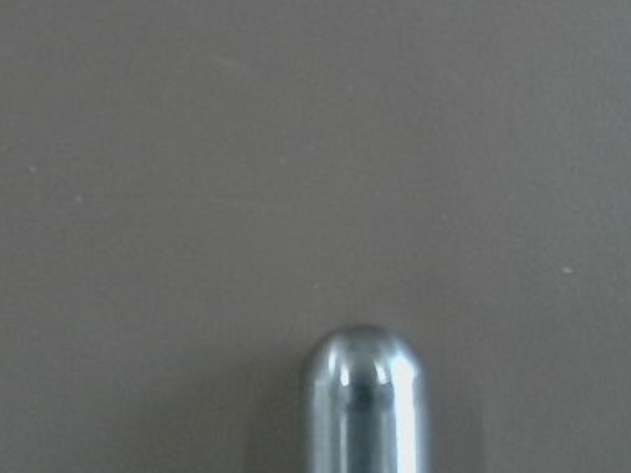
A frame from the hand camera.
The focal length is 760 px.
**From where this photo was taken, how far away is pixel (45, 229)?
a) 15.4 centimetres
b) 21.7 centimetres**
a) 15.4 centimetres

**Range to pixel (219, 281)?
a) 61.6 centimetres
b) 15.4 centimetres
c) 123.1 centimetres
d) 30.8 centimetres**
b) 15.4 centimetres

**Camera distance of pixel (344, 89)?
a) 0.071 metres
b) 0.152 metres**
b) 0.152 metres

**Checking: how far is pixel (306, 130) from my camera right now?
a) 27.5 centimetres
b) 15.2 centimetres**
b) 15.2 centimetres

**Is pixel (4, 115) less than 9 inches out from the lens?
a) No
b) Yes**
b) Yes

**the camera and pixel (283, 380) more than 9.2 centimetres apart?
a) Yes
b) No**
a) Yes

